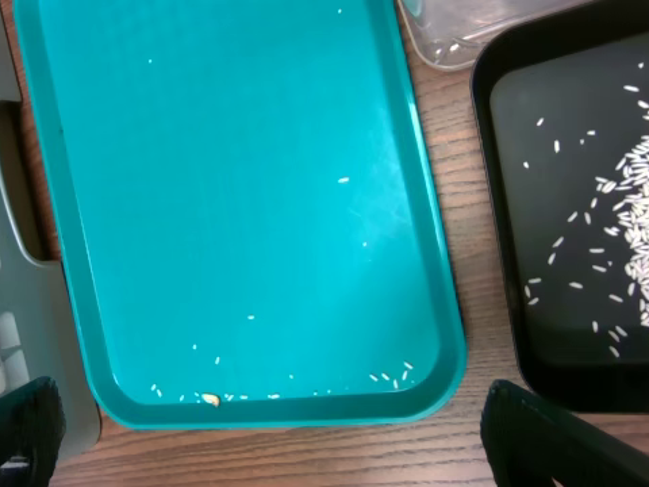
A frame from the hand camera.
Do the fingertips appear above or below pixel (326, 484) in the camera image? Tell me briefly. The fingertips appear above pixel (326, 484) in the camera image.
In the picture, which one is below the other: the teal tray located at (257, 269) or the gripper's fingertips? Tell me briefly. In the picture, the gripper's fingertips are below the teal tray located at (257, 269).
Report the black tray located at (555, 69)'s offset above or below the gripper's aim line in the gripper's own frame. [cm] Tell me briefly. Shift 5.8cm up.
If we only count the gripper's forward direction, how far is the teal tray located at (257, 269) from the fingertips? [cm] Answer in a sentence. Along the gripper's pointing direction, the teal tray located at (257, 269) lies ahead of the fingertips by 20.4cm.
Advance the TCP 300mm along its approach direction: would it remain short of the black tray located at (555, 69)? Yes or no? no
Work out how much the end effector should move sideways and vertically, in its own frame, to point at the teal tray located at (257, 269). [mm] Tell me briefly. The gripper should go 11mm to the left and 77mm down.
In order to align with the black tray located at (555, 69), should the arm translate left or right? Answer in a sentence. To line up with the black tray located at (555, 69), the gripper must shift right.
